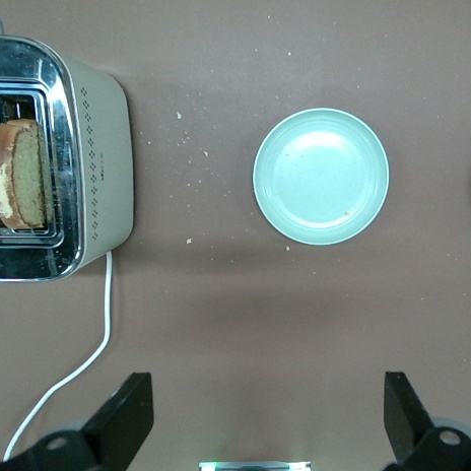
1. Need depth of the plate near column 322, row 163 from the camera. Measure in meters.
0.587 m.
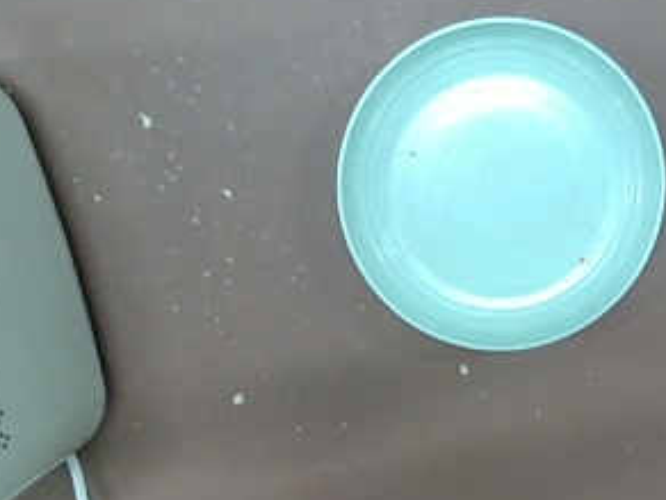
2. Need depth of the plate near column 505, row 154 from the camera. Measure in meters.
0.546 m.
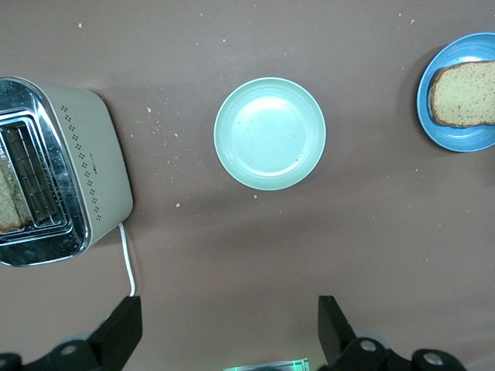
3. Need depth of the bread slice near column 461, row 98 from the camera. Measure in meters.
0.522 m.
